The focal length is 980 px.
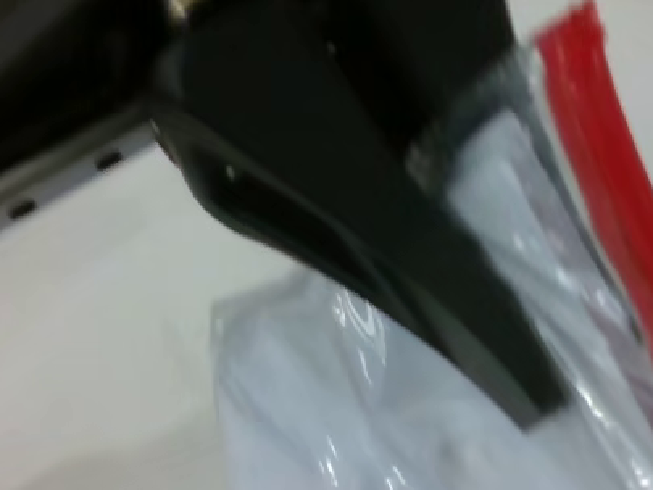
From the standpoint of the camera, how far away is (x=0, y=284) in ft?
2.077

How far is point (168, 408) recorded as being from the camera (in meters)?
0.461

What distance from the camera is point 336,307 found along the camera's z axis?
16.78 inches

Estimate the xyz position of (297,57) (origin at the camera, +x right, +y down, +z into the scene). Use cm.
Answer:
(-0.4, -2.6, 13.6)

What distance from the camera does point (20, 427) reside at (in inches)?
20.56

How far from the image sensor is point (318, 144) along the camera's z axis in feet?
0.448

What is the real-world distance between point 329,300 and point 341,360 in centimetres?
3.5

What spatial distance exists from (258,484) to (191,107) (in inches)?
11.15

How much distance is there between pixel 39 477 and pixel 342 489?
19.1 cm

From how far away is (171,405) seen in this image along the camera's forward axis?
461 mm

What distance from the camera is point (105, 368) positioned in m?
0.510

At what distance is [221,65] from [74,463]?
381 millimetres

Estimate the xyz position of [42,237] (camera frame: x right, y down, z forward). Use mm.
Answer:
(-181, -4, 639)

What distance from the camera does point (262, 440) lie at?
0.403m

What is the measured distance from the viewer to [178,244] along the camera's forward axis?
0.541 m

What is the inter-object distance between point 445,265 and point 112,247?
0.462 meters

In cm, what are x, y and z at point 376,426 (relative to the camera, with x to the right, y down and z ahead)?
(1.9, 7.0, 37.3)
